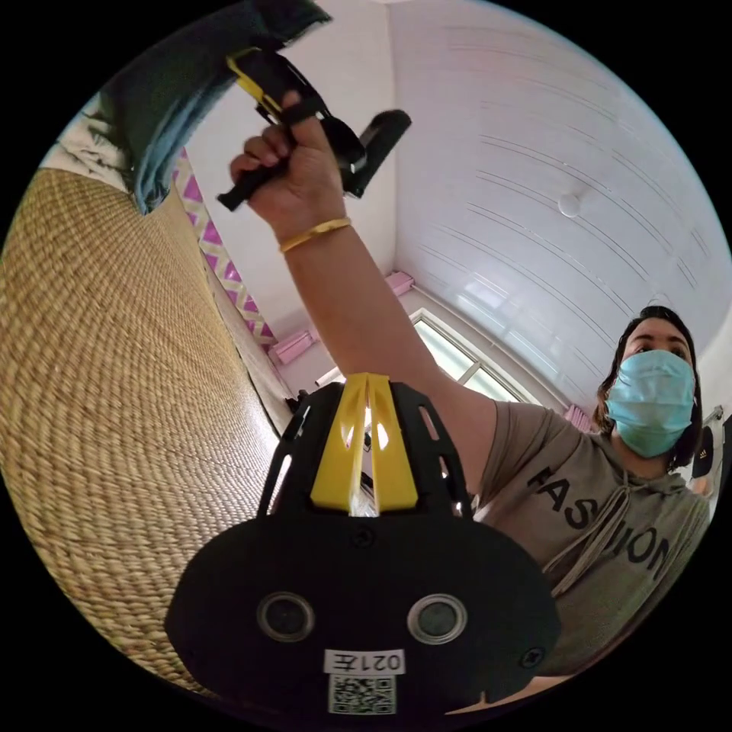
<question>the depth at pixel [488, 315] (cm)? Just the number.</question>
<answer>294.3</answer>
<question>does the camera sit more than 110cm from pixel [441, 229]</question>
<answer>Yes</answer>
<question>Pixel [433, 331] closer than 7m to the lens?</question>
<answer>Yes</answer>
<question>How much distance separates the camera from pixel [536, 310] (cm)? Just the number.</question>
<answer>222.3</answer>
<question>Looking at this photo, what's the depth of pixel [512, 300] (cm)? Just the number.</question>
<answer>244.7</answer>
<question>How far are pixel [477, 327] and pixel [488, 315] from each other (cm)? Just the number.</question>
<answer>31.5</answer>
